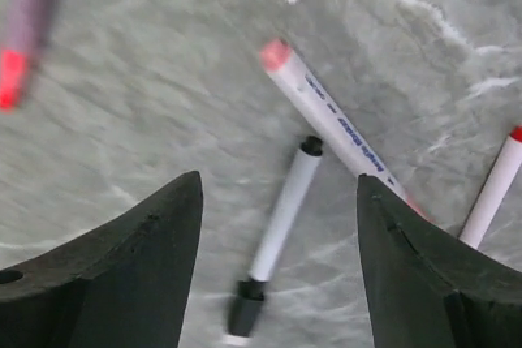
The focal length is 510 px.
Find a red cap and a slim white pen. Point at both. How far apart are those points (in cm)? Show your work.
Red cap: pixel (12, 63), depth ~ 17.5 cm
Slim white pen: pixel (283, 65), depth ~ 18.6 cm
Gap in the image plane ~ 9.3 cm
Depth gap = 18.6 - 17.5 = 1.1 cm
Total distance = sqrt(gap in the image plane**2 + depth gap**2) = sqrt(9.3**2 + 1.1**2) = 9.4 cm
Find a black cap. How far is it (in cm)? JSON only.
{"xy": [249, 300], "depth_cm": 23.3}
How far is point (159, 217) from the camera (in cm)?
10.8
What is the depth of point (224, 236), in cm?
22.8
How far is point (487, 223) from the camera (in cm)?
23.7
